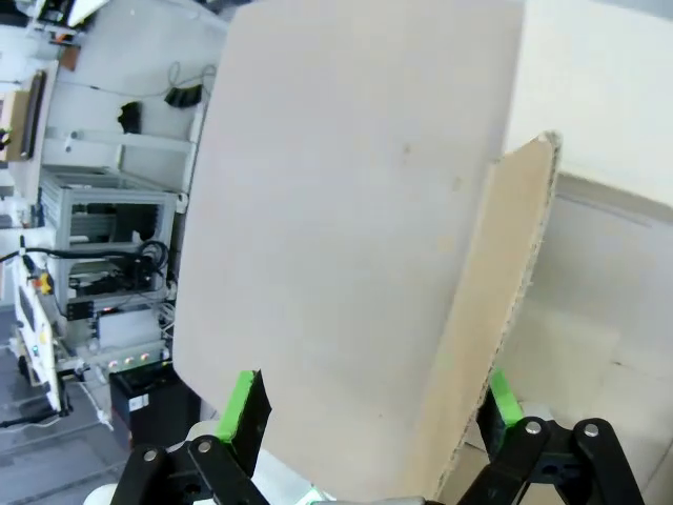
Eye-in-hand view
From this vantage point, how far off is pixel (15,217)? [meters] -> 1.635 metres.
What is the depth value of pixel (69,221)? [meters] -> 1.330 metres.
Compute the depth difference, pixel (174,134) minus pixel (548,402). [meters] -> 1.704 metres.
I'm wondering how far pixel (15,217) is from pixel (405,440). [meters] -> 2.347 metres.
